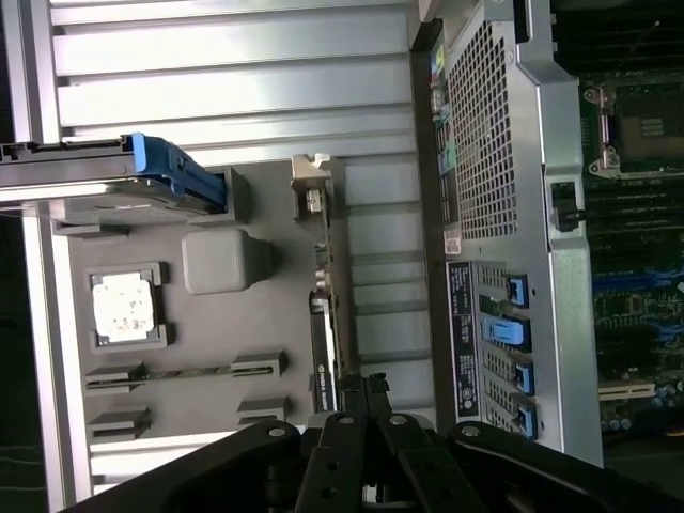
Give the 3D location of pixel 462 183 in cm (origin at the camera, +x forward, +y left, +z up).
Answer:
(27.1, -7.8, 5.1)

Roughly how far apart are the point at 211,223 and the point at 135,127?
0.363 feet

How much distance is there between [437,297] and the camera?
322 millimetres

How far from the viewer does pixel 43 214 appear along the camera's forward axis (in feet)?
0.755

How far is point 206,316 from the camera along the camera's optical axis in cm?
33.2

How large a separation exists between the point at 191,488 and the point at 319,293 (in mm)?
190

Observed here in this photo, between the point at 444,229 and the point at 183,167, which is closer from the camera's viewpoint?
the point at 183,167

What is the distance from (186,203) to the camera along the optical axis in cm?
24.3

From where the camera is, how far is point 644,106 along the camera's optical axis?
31.8 cm

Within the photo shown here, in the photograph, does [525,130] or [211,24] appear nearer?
[525,130]

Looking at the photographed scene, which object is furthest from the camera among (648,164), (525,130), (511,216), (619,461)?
(648,164)

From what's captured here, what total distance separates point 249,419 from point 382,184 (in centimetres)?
20.9

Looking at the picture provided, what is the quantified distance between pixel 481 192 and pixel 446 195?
65mm

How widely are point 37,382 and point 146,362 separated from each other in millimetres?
96

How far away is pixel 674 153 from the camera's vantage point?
1.046 feet

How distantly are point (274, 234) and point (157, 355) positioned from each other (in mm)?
133

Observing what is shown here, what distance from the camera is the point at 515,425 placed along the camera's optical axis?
0.683 feet

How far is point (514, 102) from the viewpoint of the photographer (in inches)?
7.37

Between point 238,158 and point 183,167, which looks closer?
point 183,167

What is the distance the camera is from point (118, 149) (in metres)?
0.179

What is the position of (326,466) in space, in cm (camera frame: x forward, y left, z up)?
(8.3, 0.3, -4.1)

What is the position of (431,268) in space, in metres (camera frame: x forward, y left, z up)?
(0.322, -0.069, -0.005)

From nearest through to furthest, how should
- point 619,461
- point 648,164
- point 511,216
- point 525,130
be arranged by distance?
point 525,130, point 511,216, point 619,461, point 648,164
